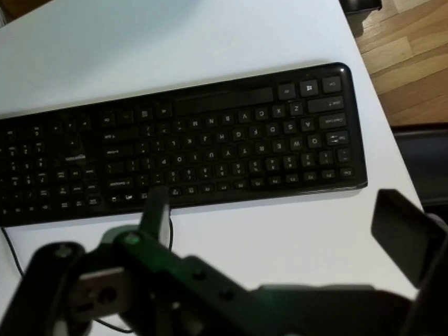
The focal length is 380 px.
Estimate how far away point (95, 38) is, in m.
0.472
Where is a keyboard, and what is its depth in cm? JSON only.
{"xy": [250, 138], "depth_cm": 42.4}
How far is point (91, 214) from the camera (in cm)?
46.1
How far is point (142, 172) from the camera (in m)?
0.452
